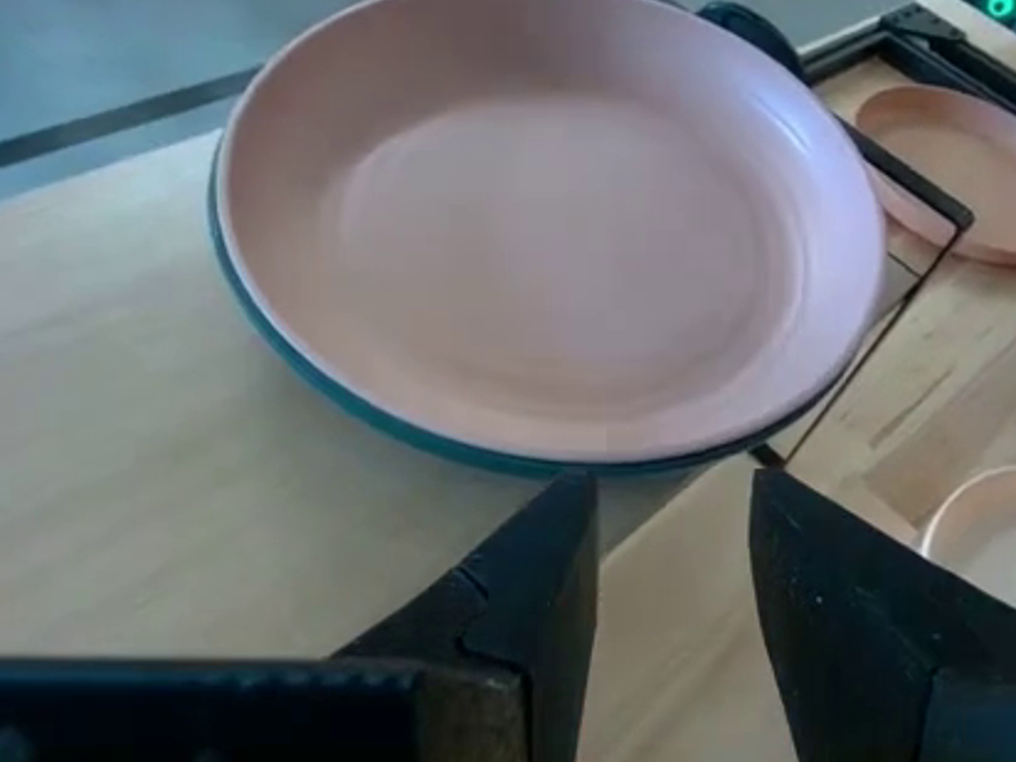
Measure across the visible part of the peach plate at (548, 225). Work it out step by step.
Real span ≈ 19.0 cm
Edges: (219, 165), (880, 275)
Apparent span = √((880 − 219)² + (275 − 165)²) = 670 px
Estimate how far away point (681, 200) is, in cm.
28.3
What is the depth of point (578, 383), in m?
0.228
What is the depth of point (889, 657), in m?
0.067
